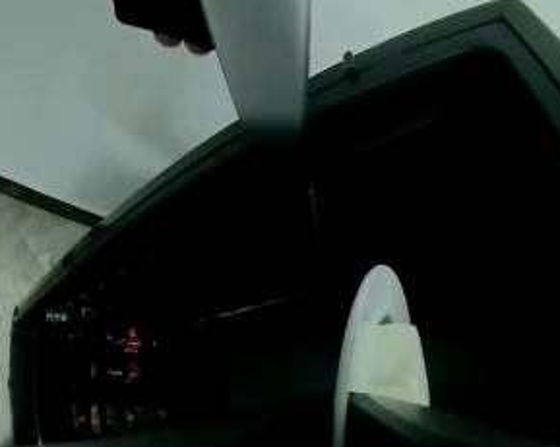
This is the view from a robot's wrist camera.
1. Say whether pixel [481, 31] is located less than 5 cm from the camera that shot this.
No.
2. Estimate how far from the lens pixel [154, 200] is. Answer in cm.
Its depth is about 25.2 cm.
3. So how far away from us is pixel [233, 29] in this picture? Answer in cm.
8.1 cm, roughly.
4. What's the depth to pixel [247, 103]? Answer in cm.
It's roughly 10.2 cm from the lens.
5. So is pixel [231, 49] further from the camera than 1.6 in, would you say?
Yes.
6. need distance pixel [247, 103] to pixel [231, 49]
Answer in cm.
I'd say 2.0 cm.
